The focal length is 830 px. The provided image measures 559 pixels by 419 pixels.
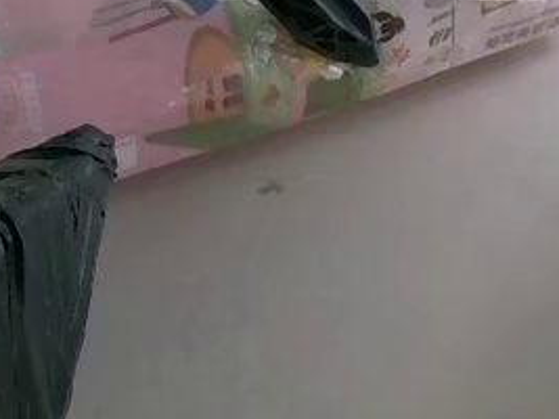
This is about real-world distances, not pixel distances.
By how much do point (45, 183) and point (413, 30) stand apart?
0.729 feet

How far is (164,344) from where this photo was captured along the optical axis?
0.263 meters

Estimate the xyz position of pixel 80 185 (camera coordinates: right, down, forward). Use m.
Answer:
(-0.020, -0.003, 0.086)

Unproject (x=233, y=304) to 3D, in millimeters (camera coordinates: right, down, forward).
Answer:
(-14, 30, 271)

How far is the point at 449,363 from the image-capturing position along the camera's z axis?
0.871 feet

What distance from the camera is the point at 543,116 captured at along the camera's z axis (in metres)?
0.321

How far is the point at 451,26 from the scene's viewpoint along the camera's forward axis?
29.1 centimetres

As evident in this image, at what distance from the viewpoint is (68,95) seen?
248mm

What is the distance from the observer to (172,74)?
25.6 centimetres

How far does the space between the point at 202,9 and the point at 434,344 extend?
13.0 cm

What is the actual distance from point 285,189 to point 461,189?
64 millimetres

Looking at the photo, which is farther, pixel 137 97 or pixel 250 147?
pixel 250 147

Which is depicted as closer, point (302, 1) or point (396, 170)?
point (302, 1)

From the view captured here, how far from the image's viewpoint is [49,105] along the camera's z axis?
0.810ft

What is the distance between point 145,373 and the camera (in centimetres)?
25.8

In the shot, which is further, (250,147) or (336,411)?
(250,147)
